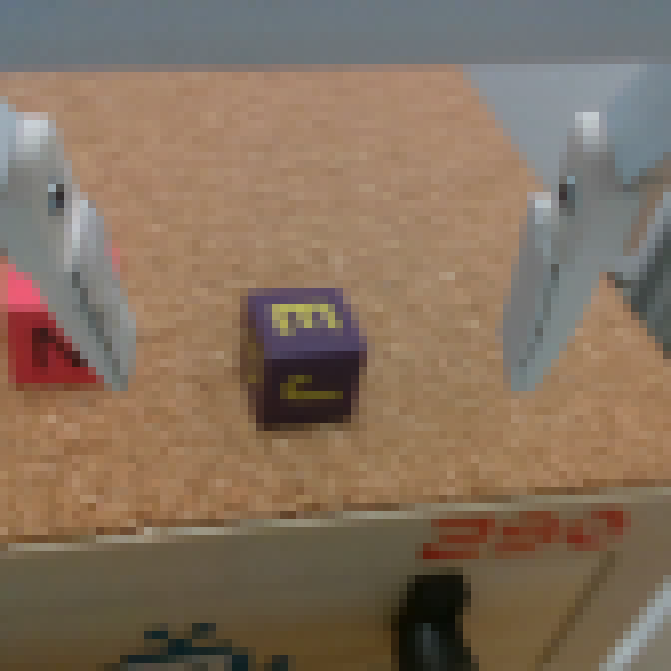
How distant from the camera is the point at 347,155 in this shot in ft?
1.43

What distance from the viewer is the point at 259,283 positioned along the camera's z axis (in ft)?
1.14

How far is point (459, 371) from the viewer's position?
0.33 m

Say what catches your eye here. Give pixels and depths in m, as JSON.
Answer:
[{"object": "purple block", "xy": [299, 355], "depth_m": 0.271}]

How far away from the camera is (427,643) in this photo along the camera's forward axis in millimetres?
306

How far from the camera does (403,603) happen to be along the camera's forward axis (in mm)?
318

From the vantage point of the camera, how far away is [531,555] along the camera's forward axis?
31.3 centimetres

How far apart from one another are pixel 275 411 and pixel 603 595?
0.16 m

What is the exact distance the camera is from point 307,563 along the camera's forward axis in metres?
0.28

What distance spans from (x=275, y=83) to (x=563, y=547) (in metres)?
0.30

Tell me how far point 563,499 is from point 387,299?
0.11m

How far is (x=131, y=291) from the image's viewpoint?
330 millimetres

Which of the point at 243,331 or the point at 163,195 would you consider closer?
the point at 243,331

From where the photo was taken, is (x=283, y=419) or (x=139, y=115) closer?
(x=283, y=419)

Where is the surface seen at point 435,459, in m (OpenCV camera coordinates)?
(0.032, 0.043, 0.292)

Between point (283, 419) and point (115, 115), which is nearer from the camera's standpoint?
point (283, 419)

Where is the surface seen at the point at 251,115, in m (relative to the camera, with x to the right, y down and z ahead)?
(-0.049, -0.117, 0.446)

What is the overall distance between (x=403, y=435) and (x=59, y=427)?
0.381ft
